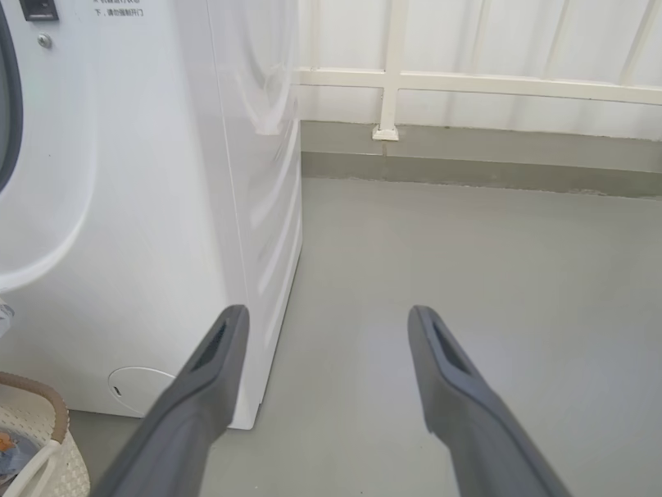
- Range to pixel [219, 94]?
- 27.4 centimeters
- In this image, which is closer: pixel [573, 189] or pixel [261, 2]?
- pixel [261, 2]
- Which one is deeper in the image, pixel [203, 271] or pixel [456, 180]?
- pixel [456, 180]
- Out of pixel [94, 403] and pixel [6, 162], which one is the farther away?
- pixel [94, 403]
